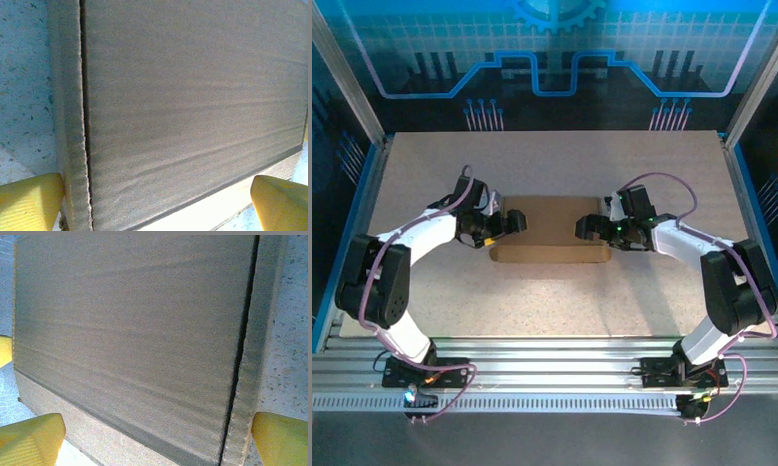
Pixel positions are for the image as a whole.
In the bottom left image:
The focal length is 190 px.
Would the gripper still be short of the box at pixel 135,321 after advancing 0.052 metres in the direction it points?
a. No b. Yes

b

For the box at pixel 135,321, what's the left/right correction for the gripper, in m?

0.016 metres to the left.

